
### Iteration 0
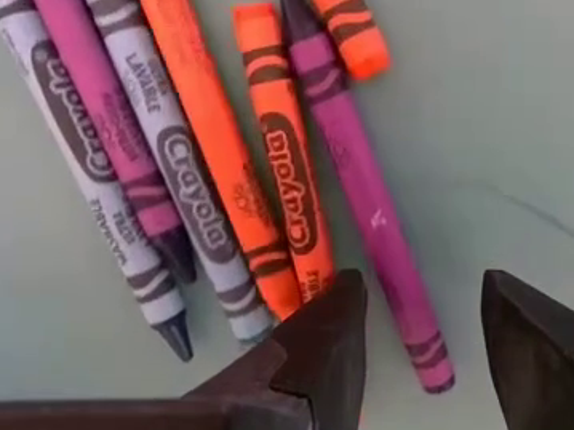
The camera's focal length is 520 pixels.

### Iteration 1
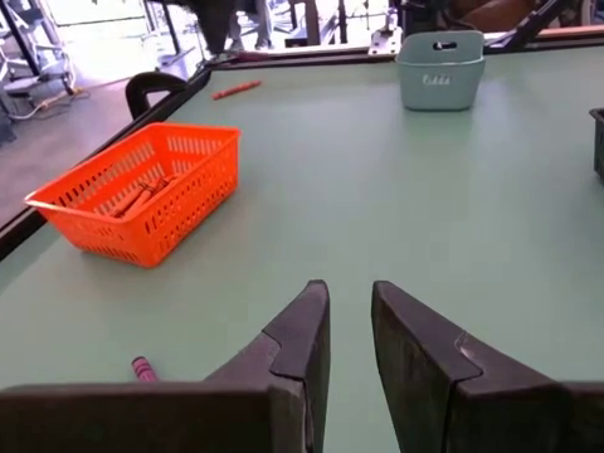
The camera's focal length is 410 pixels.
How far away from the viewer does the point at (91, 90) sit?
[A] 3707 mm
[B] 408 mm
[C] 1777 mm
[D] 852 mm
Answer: A
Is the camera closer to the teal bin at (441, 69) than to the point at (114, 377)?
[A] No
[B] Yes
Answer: A
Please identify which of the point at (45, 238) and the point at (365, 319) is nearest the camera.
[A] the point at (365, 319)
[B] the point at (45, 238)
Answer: A
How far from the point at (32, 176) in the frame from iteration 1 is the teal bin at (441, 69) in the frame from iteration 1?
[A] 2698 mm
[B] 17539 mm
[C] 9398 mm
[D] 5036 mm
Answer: A
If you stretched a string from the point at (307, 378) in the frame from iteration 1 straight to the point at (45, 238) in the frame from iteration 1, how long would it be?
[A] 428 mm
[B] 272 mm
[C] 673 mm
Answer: A
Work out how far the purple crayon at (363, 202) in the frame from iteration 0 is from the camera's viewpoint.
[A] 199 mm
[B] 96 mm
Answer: B
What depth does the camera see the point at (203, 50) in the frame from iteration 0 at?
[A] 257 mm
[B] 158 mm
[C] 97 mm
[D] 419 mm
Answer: C
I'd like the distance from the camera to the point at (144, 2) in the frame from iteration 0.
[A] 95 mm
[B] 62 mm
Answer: A
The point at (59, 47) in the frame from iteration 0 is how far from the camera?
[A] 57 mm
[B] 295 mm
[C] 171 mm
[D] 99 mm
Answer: D
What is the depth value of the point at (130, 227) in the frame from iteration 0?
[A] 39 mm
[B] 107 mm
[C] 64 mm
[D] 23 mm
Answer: B
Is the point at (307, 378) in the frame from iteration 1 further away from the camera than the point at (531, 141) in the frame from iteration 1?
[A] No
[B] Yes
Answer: A
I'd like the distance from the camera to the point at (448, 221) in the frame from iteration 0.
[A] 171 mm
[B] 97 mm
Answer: B
